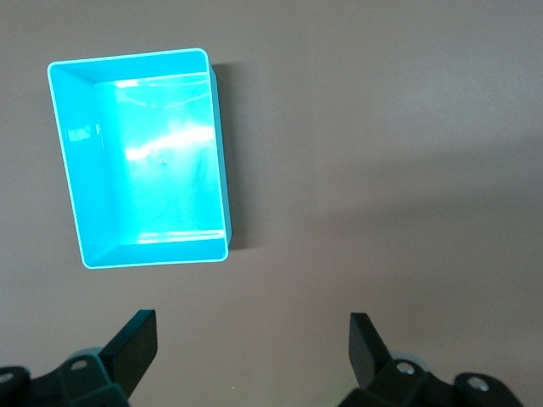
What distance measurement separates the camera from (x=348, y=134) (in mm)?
580

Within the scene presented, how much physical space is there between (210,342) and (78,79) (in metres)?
0.537

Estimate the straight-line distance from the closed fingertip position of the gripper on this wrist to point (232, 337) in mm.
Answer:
533

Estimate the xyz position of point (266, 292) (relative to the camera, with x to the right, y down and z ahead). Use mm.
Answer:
(-14, 164, 635)

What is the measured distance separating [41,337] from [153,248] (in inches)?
12.74

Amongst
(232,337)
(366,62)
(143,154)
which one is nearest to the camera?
(366,62)

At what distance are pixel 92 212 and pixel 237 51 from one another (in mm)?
379

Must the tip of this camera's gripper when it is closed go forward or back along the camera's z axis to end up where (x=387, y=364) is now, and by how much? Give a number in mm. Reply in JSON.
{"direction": "back", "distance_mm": 52}

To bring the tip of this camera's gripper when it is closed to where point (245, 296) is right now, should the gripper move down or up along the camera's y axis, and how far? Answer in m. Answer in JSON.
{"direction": "down", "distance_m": 0.111}

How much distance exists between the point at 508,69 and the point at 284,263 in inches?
20.24

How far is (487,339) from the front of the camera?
64.0 centimetres

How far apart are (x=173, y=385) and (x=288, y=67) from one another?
663 millimetres

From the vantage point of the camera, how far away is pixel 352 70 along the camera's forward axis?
56.1 centimetres

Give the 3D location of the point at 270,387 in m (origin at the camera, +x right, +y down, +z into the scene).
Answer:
(-0.008, 0.371, 0.671)

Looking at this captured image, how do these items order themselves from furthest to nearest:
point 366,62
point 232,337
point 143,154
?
point 232,337
point 143,154
point 366,62

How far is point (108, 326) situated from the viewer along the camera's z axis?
2.155 feet

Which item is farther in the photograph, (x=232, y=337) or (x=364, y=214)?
(x=232, y=337)

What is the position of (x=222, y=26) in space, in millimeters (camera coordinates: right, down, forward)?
(-87, -306, 554)

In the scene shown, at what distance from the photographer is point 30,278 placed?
0.643 metres

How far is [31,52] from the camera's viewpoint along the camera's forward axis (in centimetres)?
57.0

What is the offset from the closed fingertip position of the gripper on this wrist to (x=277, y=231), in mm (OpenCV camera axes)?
(17, -18, 449)

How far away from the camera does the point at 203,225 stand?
2.016 feet

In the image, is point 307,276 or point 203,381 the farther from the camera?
point 203,381

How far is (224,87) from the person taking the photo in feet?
1.874

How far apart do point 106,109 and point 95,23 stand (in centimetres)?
14.4

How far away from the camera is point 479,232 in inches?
23.76

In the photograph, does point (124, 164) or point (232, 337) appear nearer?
point (124, 164)
